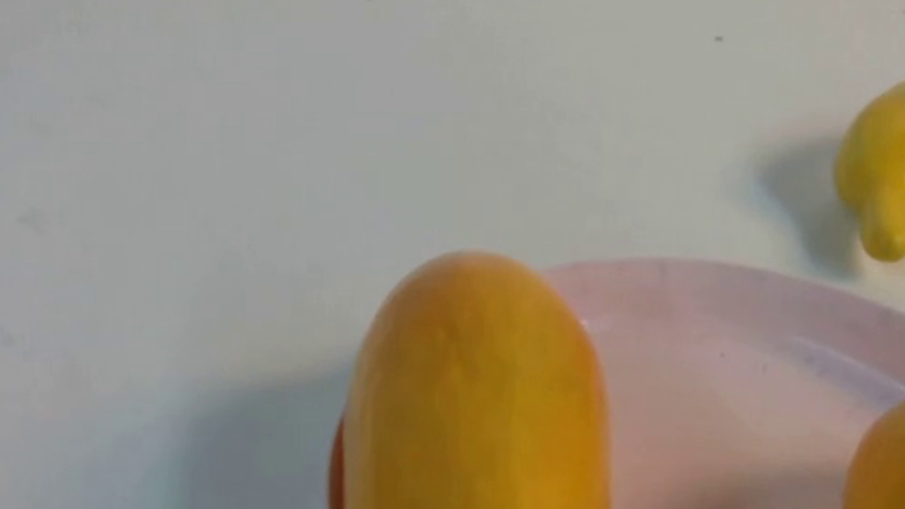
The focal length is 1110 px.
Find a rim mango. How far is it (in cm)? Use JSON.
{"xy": [482, 459], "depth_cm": 19.6}
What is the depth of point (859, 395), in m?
0.31
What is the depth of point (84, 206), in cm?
38.4
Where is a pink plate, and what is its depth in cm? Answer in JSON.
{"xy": [724, 413], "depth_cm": 30.3}
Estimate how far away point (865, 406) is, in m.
0.30
